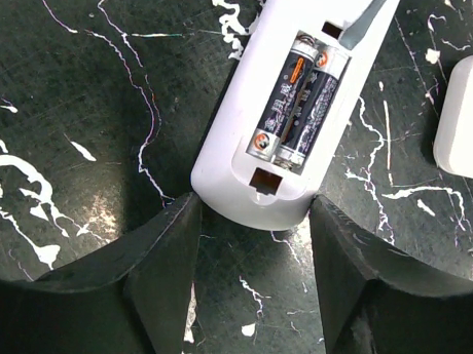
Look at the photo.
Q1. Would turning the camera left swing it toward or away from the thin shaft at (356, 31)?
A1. away from

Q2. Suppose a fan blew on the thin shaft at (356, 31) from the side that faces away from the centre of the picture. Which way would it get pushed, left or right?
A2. left

